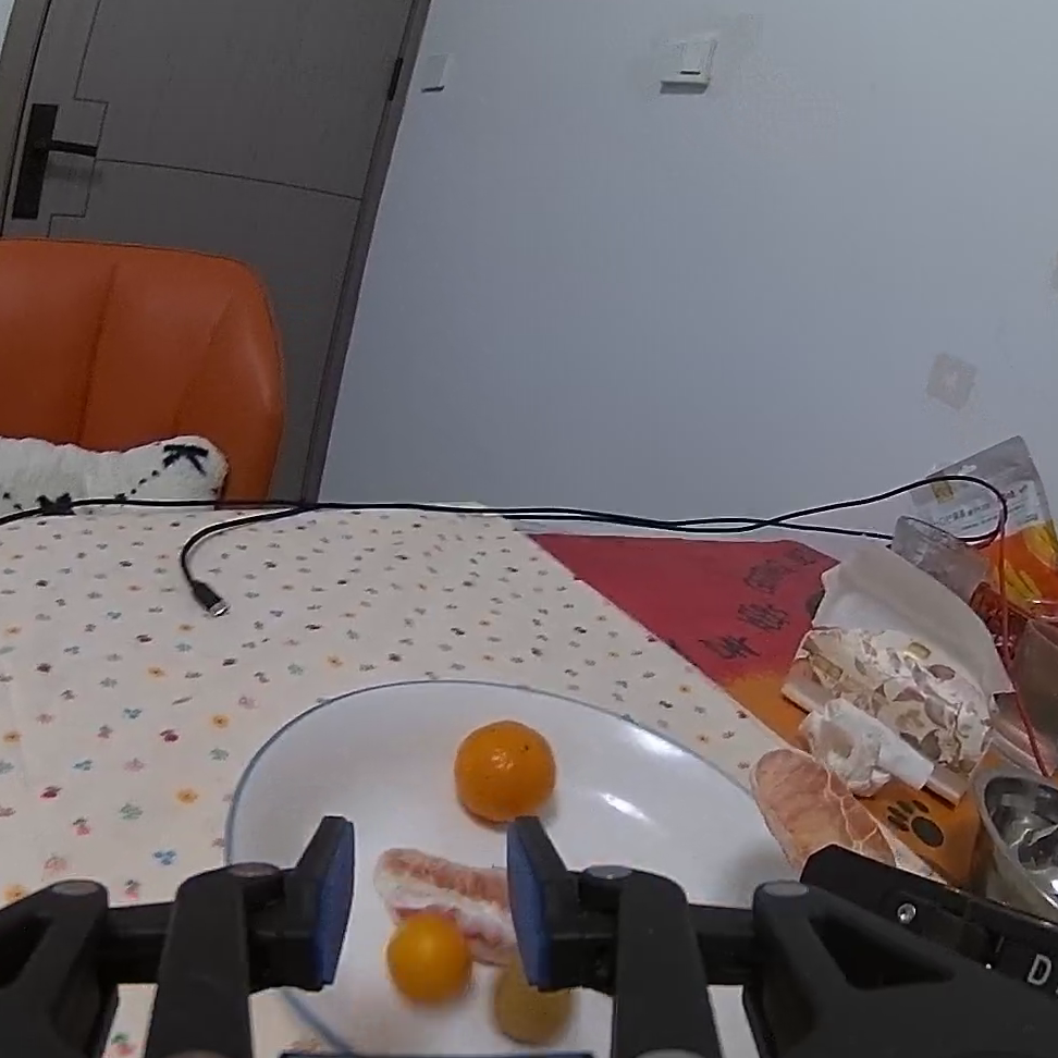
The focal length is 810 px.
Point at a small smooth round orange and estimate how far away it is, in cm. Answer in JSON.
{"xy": [427, 951], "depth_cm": 20.5}
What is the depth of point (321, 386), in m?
1.805
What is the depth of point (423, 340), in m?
1.527
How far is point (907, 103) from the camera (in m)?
0.683
